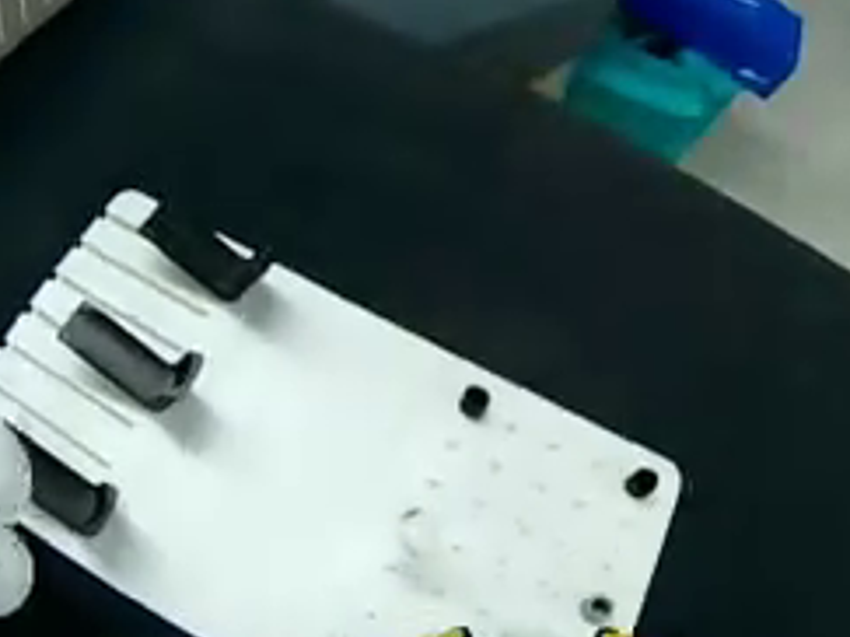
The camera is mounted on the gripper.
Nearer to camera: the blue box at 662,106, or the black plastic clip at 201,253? The black plastic clip
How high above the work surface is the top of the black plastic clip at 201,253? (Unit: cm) 3.4 cm
